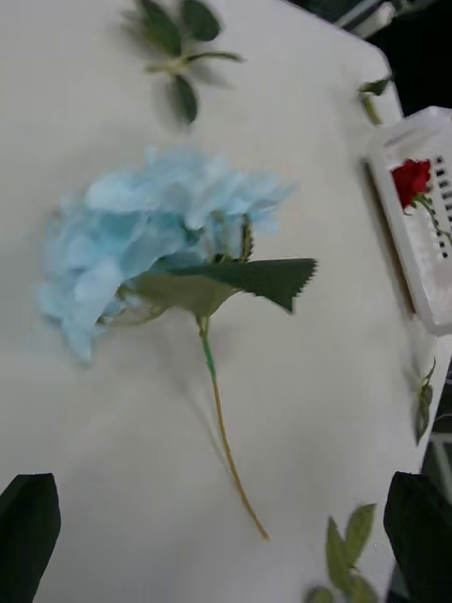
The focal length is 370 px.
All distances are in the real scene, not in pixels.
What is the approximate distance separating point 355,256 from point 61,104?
42.4 cm

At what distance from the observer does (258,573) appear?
28.2cm

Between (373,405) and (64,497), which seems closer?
(64,497)

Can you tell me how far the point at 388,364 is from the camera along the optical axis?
0.56 meters

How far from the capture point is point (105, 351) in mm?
223

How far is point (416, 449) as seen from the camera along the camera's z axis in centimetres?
58.4

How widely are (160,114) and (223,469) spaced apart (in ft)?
0.92

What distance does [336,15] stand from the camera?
2.35 metres

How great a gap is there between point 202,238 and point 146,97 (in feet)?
0.53

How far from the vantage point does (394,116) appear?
840mm

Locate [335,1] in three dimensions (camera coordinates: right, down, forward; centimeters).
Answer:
(71.8, -193.2, 234.6)

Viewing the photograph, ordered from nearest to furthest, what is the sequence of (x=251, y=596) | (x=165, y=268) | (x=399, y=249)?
(x=165, y=268) < (x=251, y=596) < (x=399, y=249)

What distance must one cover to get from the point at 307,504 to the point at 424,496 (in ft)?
0.97

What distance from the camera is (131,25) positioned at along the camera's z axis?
11.35 inches

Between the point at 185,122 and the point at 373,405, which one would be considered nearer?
the point at 185,122

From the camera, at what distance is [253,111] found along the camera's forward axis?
1.310 feet

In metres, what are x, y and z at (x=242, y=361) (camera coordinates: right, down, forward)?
(0.016, 0.050, 0.312)
